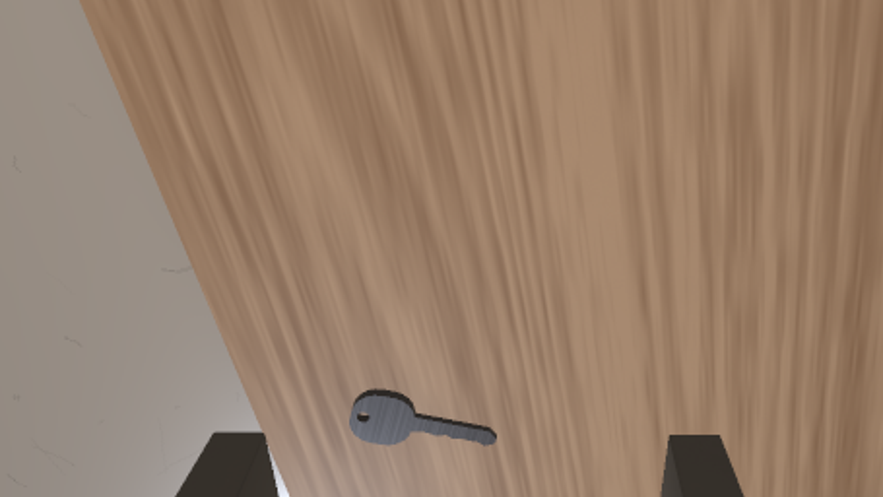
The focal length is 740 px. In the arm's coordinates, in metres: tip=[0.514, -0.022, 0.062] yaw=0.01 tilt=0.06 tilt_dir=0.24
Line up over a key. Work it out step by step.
Key: pixel (402, 420)
Going straight down, the gripper lands at: (473, 256)
Offset right in the image ≈ -0.024 m
Offset up in the image ≈ -0.056 m
Image right, in the arm's axes = (cos(yaw), sin(yaw)) = (cos(0.01), sin(0.01)) = (1.000, 0.010)
Image up, in the arm's axes = (-sin(yaw), cos(yaw)) = (-0.010, 1.000)
Move = offset right × image right + offset up × image up = -0.024 × (1.000, 0.010) + (-0.056) × (-0.010, 1.000) = (-0.023, -0.056) m
Goal = tip + move = (0.514, -0.022) + (-0.023, -0.056) = (0.491, -0.078) m
Length of the move = √((-0.023)² + (-0.056)²) = 0.061 m
Already lined up (within 0.02 m)? 0.061 ≥ 0.02, so no
